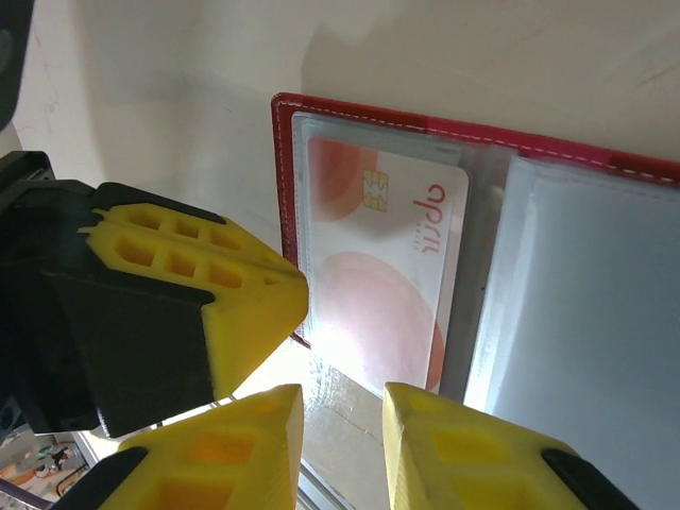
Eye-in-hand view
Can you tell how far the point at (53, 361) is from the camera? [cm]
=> Approximately 10.8 cm.
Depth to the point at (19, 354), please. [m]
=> Approximately 0.104 m.
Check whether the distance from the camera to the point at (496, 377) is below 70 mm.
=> No.
